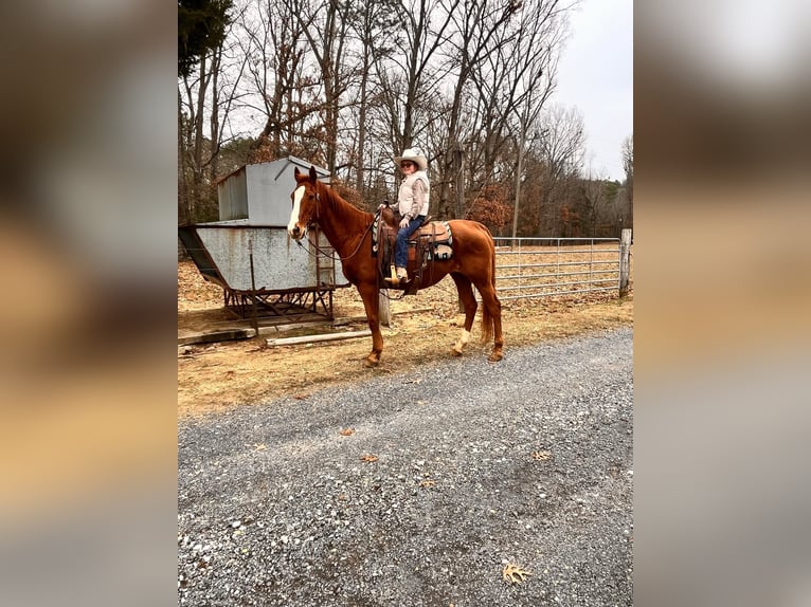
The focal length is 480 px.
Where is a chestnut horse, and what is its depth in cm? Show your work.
Position in the image: (365, 264)
Opposite edges: (293, 205), (499, 311)
Span in the image = sqrt((499 - 293)^2 + (311 - 205)^2) = 232 px
Real span: about 217.8 cm
Depth = focal length * real span / span in the image = 480 * 217.8 / 232 = 450.6 cm
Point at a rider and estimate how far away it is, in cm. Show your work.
Position in the image: (410, 206)
Opposite edges: (398, 283), (416, 149)
Span in the image = sqrt((416 - 398)^2 + (283 - 149)^2) = 135 px
Real span: about 124.4 cm
Depth = focal length * real span / span in the image = 480 * 124.4 / 135 = 442.3 cm
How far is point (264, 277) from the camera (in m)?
5.718
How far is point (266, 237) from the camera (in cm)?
565.9
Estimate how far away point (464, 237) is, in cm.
483.8
